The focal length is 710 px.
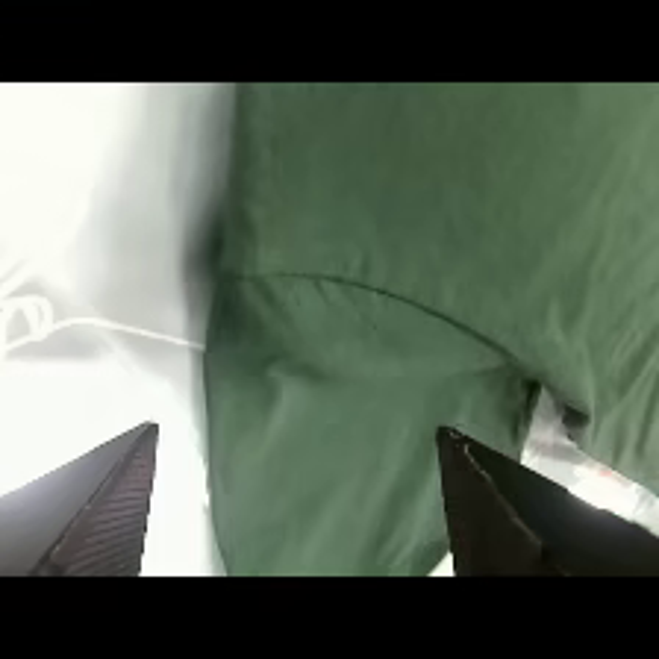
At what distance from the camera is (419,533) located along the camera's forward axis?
35.4cm

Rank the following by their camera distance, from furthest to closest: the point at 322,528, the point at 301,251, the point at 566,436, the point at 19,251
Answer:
the point at 566,436, the point at 322,528, the point at 301,251, the point at 19,251

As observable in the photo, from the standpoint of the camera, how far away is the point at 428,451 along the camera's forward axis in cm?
32.3

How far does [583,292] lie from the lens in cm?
34.5

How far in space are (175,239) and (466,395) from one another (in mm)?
179

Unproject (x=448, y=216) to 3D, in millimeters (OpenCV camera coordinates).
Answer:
(50, -44, 251)

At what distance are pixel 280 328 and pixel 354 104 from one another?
7.2 cm

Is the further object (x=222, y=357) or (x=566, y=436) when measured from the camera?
(x=566, y=436)

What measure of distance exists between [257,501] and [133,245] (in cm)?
12.1

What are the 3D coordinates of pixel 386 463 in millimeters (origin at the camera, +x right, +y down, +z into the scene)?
(34, 53, 305)

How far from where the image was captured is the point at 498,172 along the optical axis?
0.256 meters

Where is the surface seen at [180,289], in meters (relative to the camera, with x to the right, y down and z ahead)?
(-0.035, -0.014, 0.197)

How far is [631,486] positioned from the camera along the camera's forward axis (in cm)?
54.1

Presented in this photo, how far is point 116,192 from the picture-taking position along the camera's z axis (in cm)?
16.8

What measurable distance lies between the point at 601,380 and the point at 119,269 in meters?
0.321

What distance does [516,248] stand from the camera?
289mm

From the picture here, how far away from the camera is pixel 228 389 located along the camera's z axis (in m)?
0.228

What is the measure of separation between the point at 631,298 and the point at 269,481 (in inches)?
9.35

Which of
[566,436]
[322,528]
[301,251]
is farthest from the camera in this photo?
[566,436]

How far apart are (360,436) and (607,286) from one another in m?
0.164

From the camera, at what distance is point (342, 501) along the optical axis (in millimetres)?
297

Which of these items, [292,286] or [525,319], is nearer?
[292,286]

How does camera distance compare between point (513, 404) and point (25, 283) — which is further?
point (513, 404)
